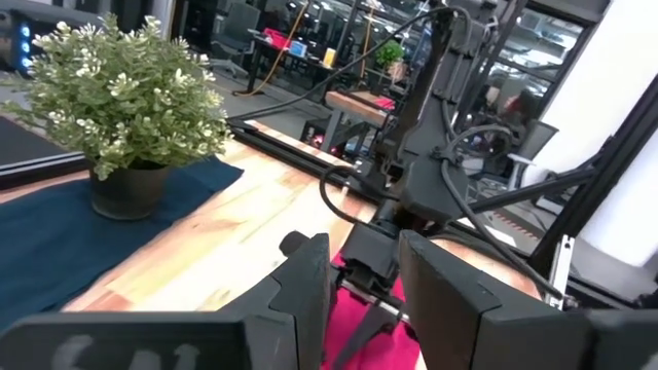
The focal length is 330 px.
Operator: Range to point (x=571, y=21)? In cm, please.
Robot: Close to 414.8 centimeters.
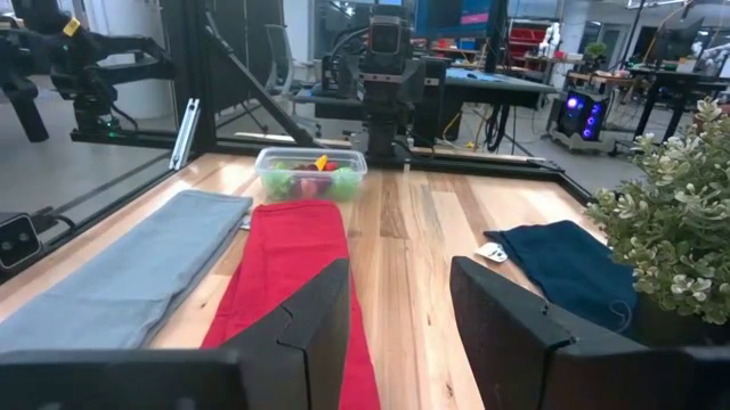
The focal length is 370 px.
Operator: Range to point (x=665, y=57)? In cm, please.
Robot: Close to 407.0 centimeters.
